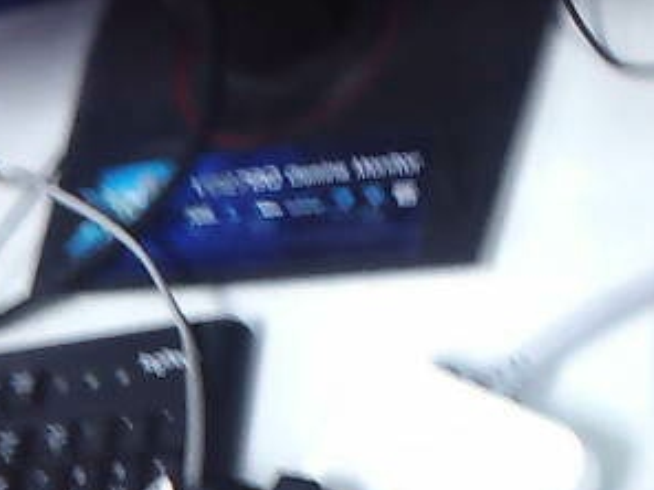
Of the two, pixel (186, 58) and pixel (197, 367), which one is farther back?
[A] pixel (186, 58) [B] pixel (197, 367)
[A] pixel (186, 58)
how much behind pixel (458, 422) is pixel (367, 299)
[A] 7.9 centimeters [B] 5.0 centimeters
[A] 7.9 centimeters
Is pixel (36, 7) nearer the camera than pixel (361, 69), or is it the reverse?
[A] pixel (361, 69) [B] pixel (36, 7)
[A] pixel (361, 69)
Estimate depth: pixel (555, 343).
[A] 125.5 centimeters [B] 34.6 centimeters [C] 65.9 centimeters [D] 238.9 centimeters
[B] 34.6 centimeters
If you stretched a string from pixel (186, 58) straight to pixel (555, 343), how long would it be?
[A] 6.8 centimeters [B] 26.0 centimeters [C] 13.3 centimeters [D] 3.4 centimeters
[B] 26.0 centimeters
